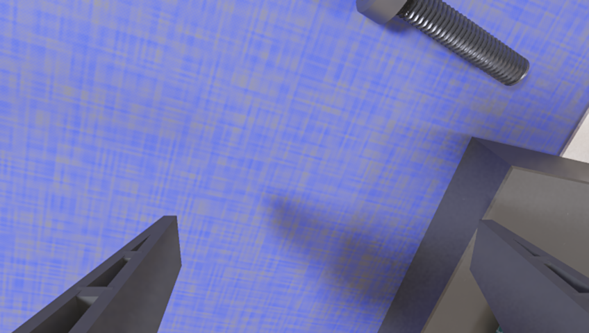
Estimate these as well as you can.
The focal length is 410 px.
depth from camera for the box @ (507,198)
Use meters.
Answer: It's roughly 0.159 meters from the lens.
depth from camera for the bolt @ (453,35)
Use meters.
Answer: It's roughly 0.143 meters from the lens.
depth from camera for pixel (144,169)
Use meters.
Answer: It's roughly 0.166 meters from the lens.
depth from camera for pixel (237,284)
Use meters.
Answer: It's roughly 0.200 meters from the lens.
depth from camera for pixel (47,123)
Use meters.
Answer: It's roughly 0.153 meters from the lens.
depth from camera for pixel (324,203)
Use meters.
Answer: It's roughly 0.186 meters from the lens.
